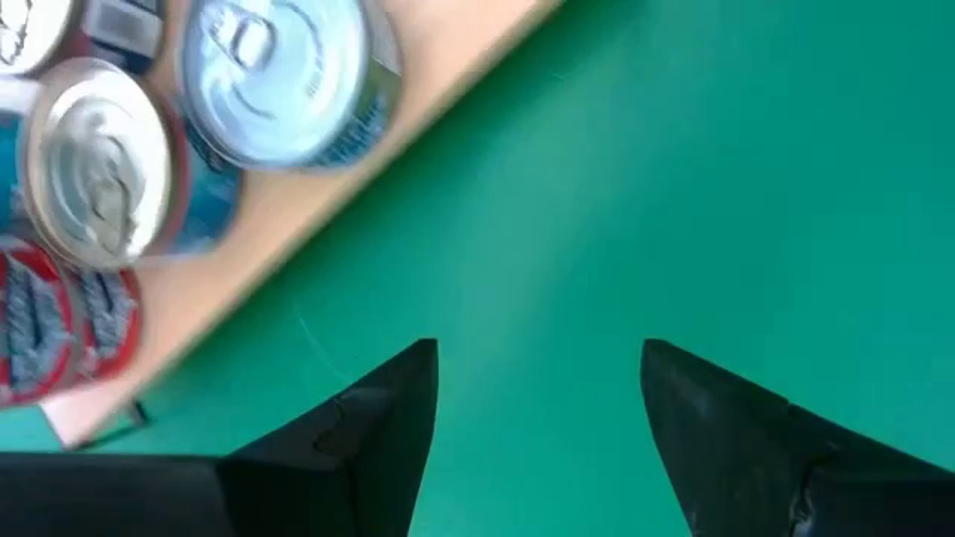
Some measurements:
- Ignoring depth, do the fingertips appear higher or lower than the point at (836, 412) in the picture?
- The fingertips are higher in the picture.
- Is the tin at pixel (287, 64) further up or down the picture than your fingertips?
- The tin at pixel (287, 64) is further up in the picture.
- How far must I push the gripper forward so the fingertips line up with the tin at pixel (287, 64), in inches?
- 4.0 inches or so.
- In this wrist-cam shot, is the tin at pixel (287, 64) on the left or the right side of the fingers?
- That's left.
